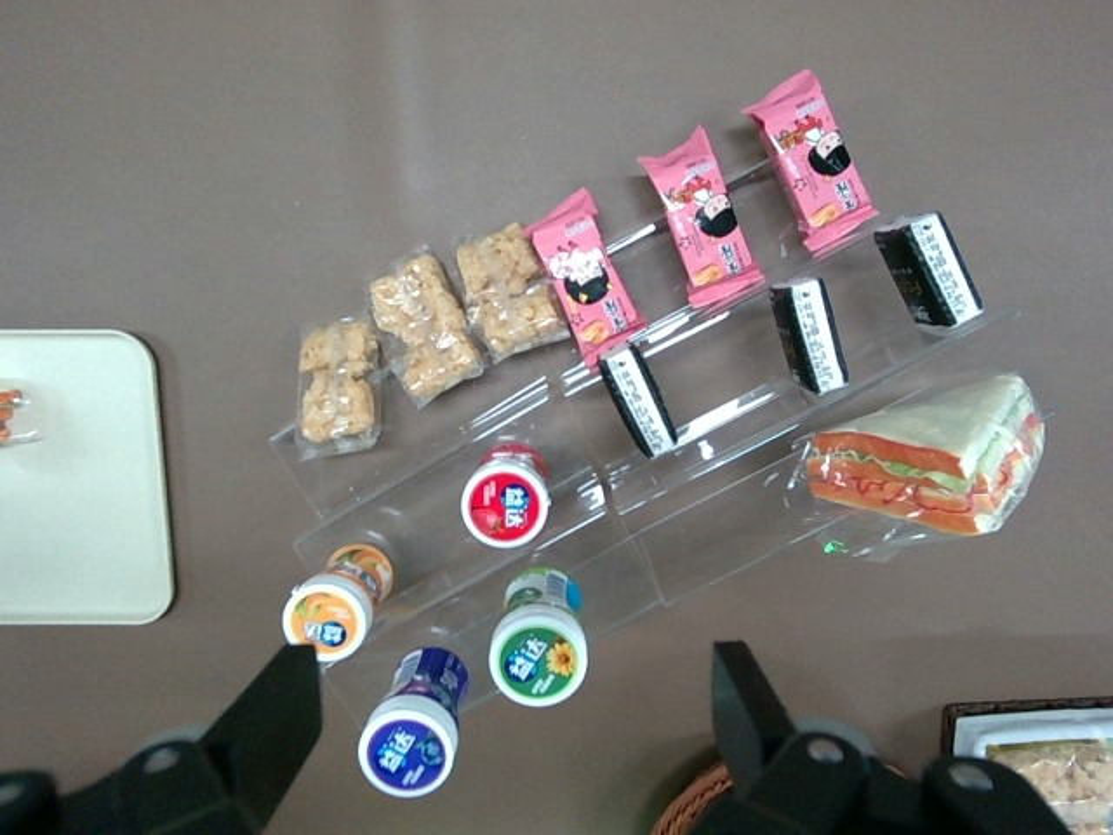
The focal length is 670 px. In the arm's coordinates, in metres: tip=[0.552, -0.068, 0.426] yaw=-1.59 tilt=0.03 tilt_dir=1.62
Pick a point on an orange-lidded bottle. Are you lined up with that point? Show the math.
Orange-lidded bottle: pixel (333, 614)
Where the gripper would land: (568, 414)
Offset right in the image ≈ -0.151 m
Offset up in the image ≈ -0.107 m
Image right, in the arm's axes = (cos(yaw), sin(yaw)) = (cos(-1.59), sin(-1.59)) = (-0.019, -1.000)
Image up, in the arm's axes = (-sin(yaw), cos(yaw)) = (1.000, -0.019)
Move = offset right × image right + offset up × image up = -0.151 × (-0.019, -1.000) + (-0.107) × (1.000, -0.019) = (-0.104, 0.153) m
New position = tip + move = (0.552, -0.068) + (-0.104, 0.153) = (0.448, 0.085) m
Length of the move = √((-0.104)² + 0.153²) = 0.185 m
Lined up (within 0.02 m)? 0.185 ≥ 0.02, so no
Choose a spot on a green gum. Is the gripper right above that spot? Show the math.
Green gum: pixel (538, 651)
Where the gripper would land: (568, 414)
Offset right in the image ≈ -0.014 m
Offset up in the image ≈ -0.104 m
Image right, in the arm's axes = (cos(yaw), sin(yaw)) = (cos(-1.59), sin(-1.59)) = (-0.019, -1.000)
Image up, in the arm's axes = (-sin(yaw), cos(yaw)) = (1.000, -0.019)
Move = offset right × image right + offset up × image up = -0.014 × (-0.019, -1.000) + (-0.104) × (1.000, -0.019) = (-0.104, 0.016) m
New position = tip + move = (0.552, -0.068) + (-0.104, 0.016) = (0.448, -0.052) m
Length of the move = √((-0.104)² + 0.016²) = 0.105 m
Lined up (within 0.02 m)? 0.105 ≥ 0.02, so no
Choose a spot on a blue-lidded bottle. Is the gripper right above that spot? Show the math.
Blue-lidded bottle: pixel (411, 740)
Where the gripper would land: (568, 414)
Offset right in the image ≈ -0.088 m
Offset up in the image ≈ -0.157 m
Image right, in the arm's axes = (cos(yaw), sin(yaw)) = (cos(-1.59), sin(-1.59)) = (-0.019, -1.000)
Image up, in the arm's axes = (-sin(yaw), cos(yaw)) = (1.000, -0.019)
Move = offset right × image right + offset up × image up = -0.088 × (-0.019, -1.000) + (-0.157) × (1.000, -0.019) = (-0.155, 0.091) m
New position = tip + move = (0.552, -0.068) + (-0.155, 0.091) = (0.397, 0.023) m
Length of the move = √((-0.155)² + 0.091²) = 0.180 m
Lined up (within 0.02 m)? 0.180 ≥ 0.02, so no
